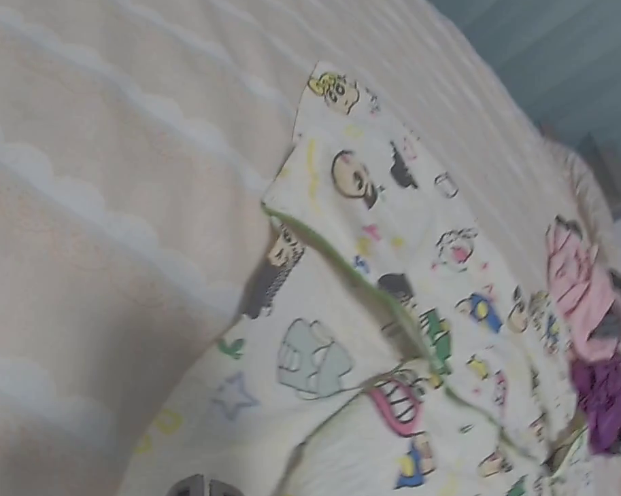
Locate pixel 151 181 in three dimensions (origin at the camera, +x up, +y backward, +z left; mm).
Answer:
(34, -157, 74)

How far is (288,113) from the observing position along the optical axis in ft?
0.808

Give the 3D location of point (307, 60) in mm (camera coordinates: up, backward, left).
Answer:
(164, -301, -4)

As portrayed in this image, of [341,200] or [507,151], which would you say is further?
[507,151]

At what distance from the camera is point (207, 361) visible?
0.460ft

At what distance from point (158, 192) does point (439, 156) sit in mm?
329

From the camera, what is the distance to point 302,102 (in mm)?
261

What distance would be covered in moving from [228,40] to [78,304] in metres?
0.222

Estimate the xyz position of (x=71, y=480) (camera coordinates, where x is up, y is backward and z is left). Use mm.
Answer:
(-82, -86, 80)

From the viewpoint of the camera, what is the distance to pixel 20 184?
0.115m

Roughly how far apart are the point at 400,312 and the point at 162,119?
16.9 cm

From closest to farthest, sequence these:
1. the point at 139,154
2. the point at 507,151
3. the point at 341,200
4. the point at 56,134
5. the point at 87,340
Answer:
the point at 87,340, the point at 56,134, the point at 139,154, the point at 341,200, the point at 507,151

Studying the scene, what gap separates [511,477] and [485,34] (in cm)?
148.9

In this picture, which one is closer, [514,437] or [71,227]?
[71,227]

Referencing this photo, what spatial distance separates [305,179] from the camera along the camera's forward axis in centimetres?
20.3

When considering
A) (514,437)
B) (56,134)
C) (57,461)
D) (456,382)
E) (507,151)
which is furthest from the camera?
(507,151)

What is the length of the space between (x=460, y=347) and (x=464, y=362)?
1.2cm

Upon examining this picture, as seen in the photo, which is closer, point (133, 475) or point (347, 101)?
point (133, 475)

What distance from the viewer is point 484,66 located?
3.255 feet

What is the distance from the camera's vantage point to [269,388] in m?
0.154

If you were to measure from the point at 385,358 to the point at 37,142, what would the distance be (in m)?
0.218

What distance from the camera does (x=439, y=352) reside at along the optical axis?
0.792 feet

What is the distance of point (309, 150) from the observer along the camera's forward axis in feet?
0.668
